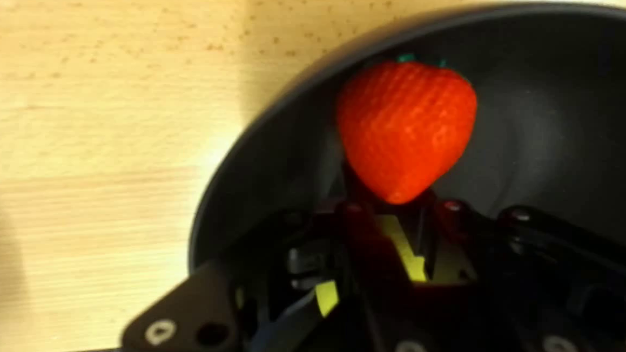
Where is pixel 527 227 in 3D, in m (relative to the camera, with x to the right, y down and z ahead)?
(0.063, 0.015, 0.115)

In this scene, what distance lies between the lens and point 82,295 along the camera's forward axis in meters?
0.216

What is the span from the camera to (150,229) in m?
0.193

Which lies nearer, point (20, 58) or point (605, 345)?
point (605, 345)

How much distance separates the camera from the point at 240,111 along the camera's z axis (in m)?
0.160

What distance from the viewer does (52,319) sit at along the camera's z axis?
22.5 cm

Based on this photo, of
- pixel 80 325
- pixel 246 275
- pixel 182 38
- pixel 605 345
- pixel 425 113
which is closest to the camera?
pixel 605 345

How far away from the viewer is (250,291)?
99 mm

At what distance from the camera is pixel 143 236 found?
195 mm

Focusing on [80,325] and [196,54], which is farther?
[80,325]

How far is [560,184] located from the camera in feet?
0.542

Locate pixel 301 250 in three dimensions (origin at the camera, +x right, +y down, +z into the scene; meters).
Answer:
(-0.003, 0.022, 0.114)

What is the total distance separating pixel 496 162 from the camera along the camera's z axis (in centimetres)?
17.6

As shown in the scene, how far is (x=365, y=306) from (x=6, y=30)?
0.152 meters

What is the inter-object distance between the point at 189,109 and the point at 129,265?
0.317 ft

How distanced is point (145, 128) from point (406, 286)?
126 mm

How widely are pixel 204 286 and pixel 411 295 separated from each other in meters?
0.047

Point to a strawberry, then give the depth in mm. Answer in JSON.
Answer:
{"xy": [408, 126], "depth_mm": 123}
